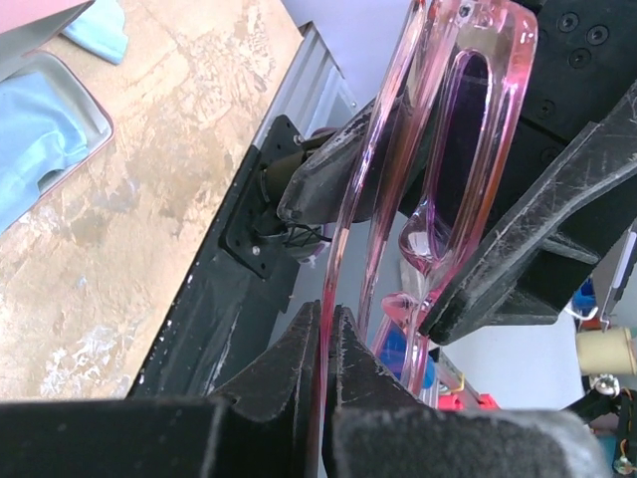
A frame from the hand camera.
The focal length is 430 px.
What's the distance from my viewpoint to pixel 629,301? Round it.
90 inches
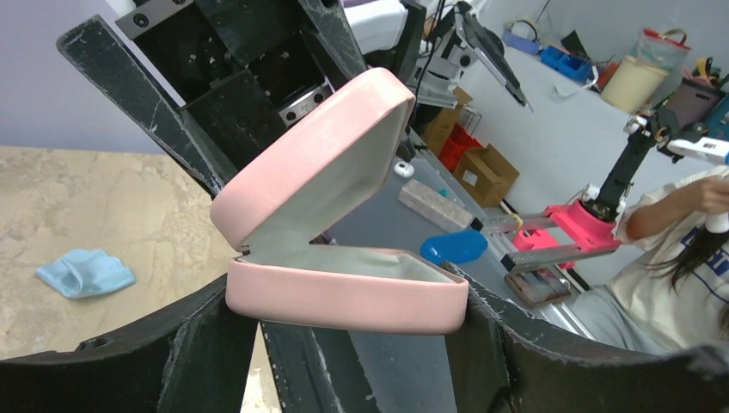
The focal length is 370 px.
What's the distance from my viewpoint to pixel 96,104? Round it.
24 inches
